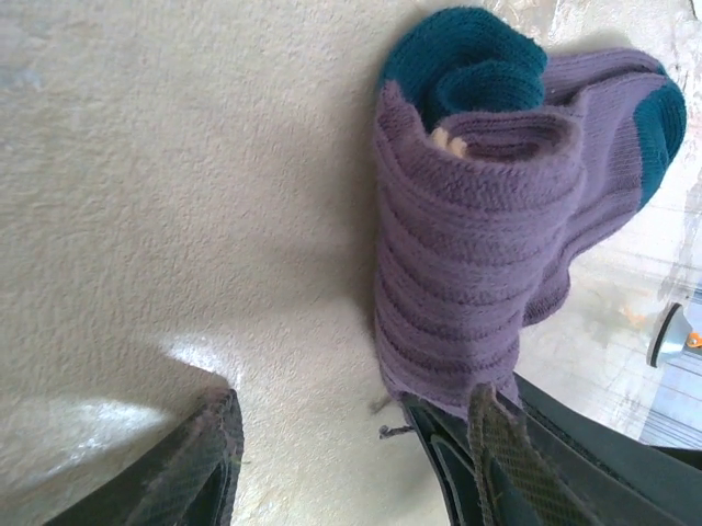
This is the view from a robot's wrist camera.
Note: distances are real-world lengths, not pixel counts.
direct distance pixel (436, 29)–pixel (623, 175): 11.3 cm.
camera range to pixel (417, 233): 8.2 cm.
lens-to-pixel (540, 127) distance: 8.6 cm.
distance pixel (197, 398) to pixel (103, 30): 6.9 cm.
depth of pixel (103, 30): 6.2 cm.
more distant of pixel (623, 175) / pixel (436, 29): Pixel (623, 175).
